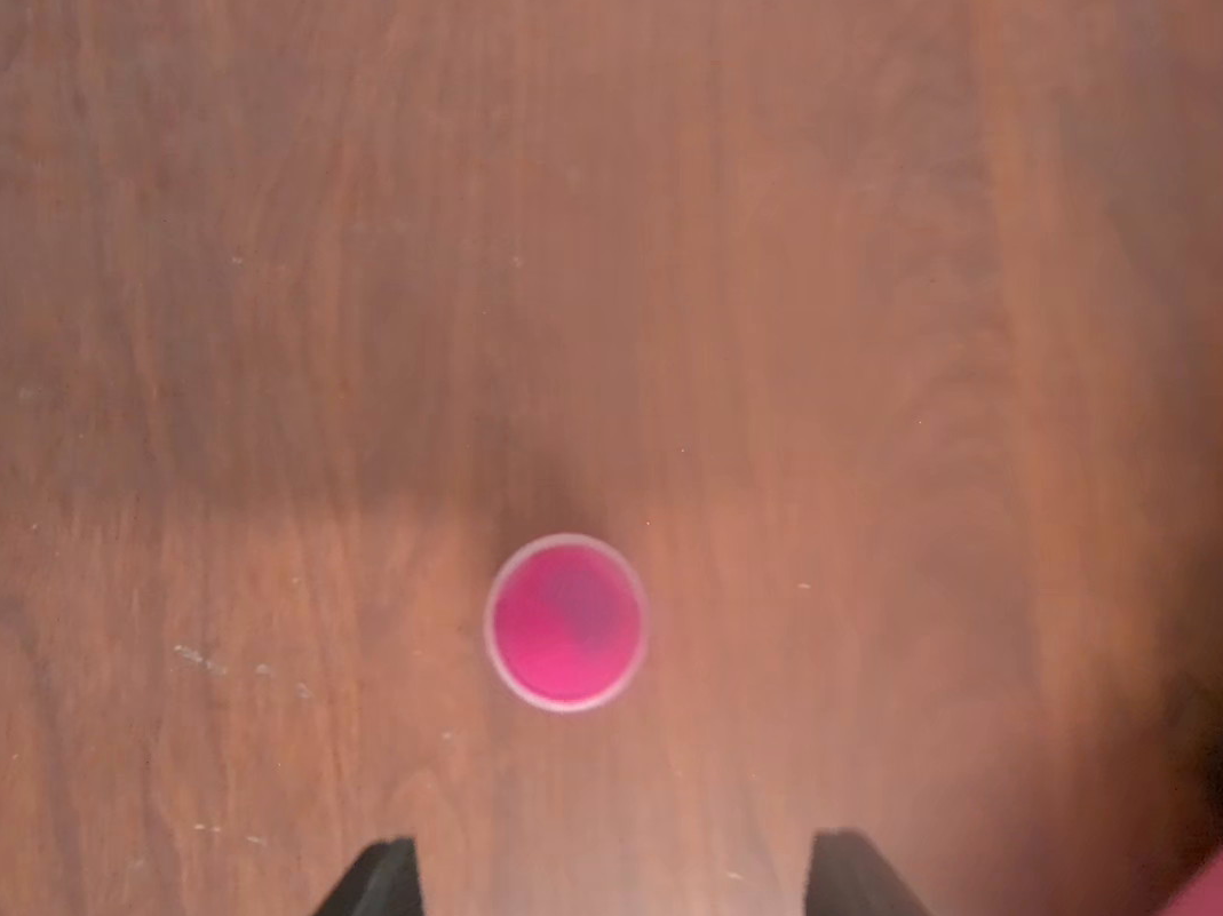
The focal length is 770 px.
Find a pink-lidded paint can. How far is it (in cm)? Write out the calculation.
Location: (566, 624)
Endpoints: (483, 623), (649, 623)
Size in pixels = 649 − 483 = 166 px
Physical size ≈ 3.5 cm
Distance from the camera = focal length × physical size / size in pixels = 770 × 3.5 / 166 = 16.2 cm
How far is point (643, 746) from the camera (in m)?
0.19
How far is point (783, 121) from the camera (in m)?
0.22
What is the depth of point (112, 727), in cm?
18.0
